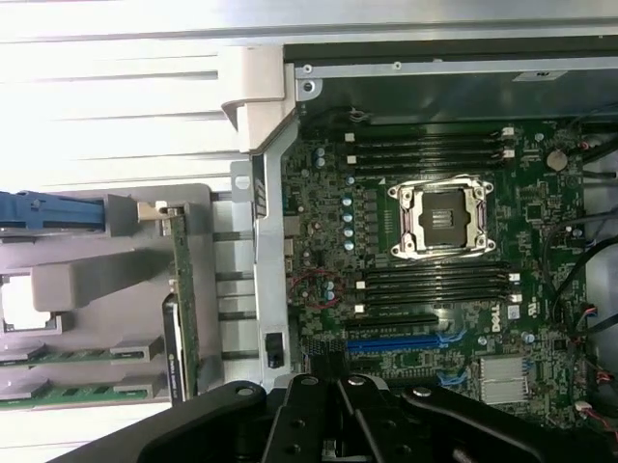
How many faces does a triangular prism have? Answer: Five faces
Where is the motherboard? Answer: It is inside an open metal computer case.
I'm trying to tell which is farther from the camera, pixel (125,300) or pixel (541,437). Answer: Pixel (125,300).
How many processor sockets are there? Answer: There is one processor socket.
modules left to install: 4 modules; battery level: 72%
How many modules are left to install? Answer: 4 modules
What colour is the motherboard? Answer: Green
